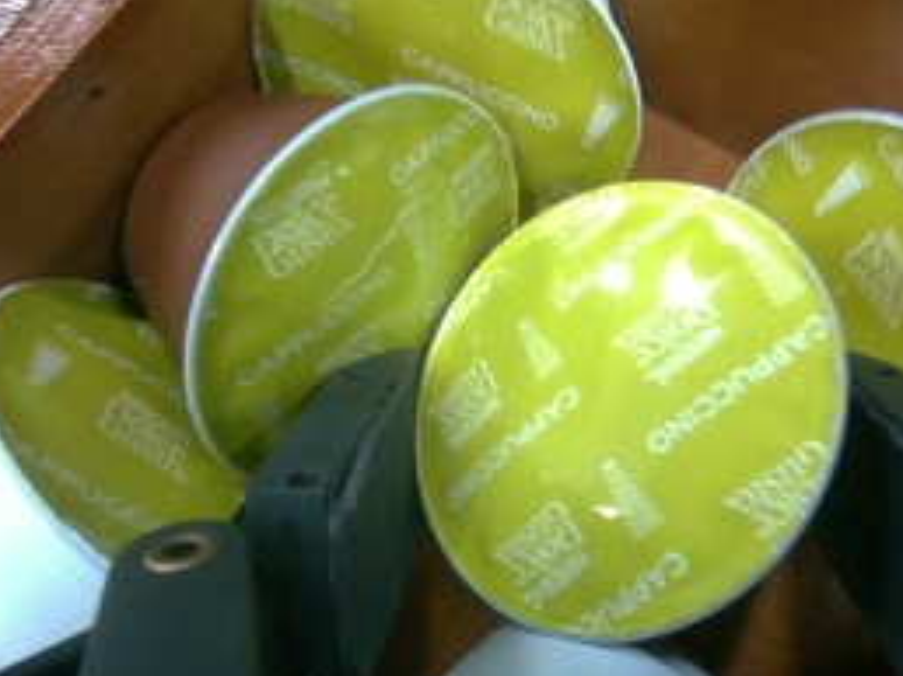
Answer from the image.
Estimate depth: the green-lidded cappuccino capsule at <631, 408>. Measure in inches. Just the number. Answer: 2.9
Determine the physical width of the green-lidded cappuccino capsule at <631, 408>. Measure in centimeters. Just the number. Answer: 4.3
